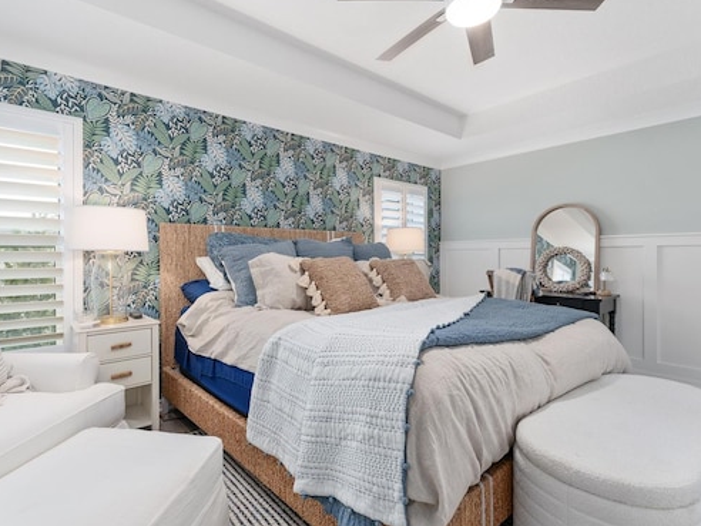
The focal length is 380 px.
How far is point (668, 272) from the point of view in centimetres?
368

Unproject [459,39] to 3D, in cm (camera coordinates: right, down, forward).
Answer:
(74, -155, 273)

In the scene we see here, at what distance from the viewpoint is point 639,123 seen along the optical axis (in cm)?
379

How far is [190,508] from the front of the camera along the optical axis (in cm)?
110

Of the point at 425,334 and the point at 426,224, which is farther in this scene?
the point at 426,224

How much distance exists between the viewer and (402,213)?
473 cm

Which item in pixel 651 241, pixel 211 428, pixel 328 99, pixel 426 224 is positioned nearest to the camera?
pixel 211 428

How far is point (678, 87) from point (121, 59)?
4.09m

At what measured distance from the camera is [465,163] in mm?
5076

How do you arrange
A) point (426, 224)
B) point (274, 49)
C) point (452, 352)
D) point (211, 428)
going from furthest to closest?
point (426, 224)
point (274, 49)
point (211, 428)
point (452, 352)

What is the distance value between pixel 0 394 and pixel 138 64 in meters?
2.06

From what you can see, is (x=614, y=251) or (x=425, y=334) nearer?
(x=425, y=334)

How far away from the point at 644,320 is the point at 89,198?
4.72 meters

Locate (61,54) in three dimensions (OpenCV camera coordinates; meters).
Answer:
(-1.79, -1.29, 2.20)

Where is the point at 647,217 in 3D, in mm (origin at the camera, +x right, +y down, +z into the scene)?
(2693, -420, 3790)

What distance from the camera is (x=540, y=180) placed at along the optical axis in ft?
14.5

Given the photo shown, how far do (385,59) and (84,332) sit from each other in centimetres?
240

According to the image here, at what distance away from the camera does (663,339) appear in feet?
12.2

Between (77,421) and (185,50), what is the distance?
210 cm

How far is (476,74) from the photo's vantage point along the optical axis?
3.29m

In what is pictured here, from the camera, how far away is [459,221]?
5182 millimetres

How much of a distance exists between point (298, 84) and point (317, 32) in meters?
0.36
